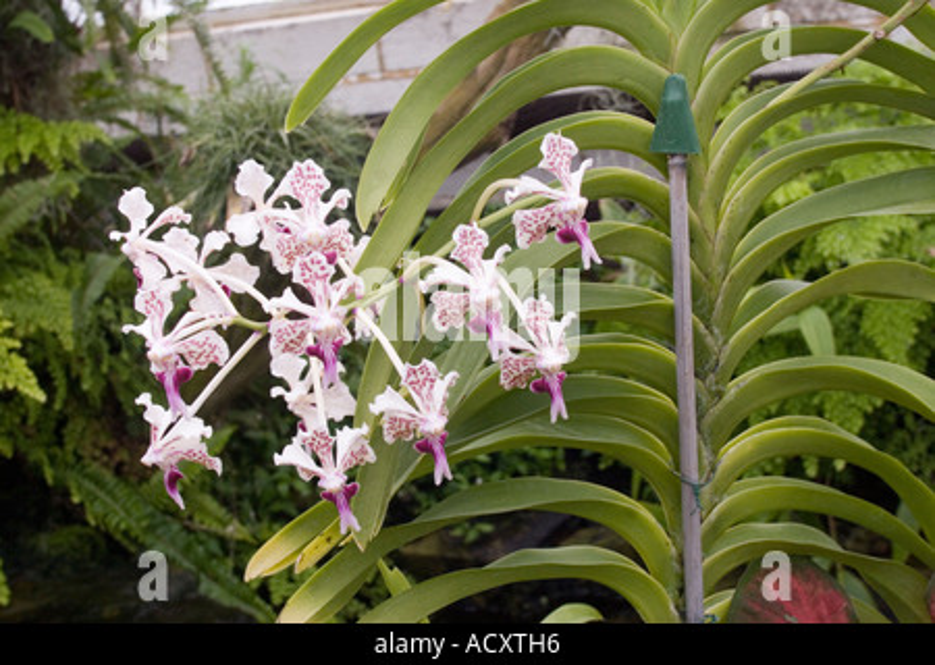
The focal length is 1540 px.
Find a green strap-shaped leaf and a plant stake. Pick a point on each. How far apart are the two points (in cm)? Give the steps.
Green strap-shaped leaf: at (458, 512), depth ~ 81.3 cm
Plant stake: at (680, 150), depth ~ 74.7 cm
Offset across the image ~ 21.2 cm
Depth offset = 81.3 - 74.7 = 6.6 cm
Straight-line distance = sqrt(offset across the image**2 + depth offset**2) = sqrt(21.2**2 + 6.6**2) = 22.2 cm
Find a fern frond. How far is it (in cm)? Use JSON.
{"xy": [158, 535], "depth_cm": 155.1}
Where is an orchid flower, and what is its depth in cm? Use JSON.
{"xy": [559, 198], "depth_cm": 69.9}
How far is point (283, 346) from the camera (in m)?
0.688
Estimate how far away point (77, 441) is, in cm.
164.4
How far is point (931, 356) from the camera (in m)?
1.527
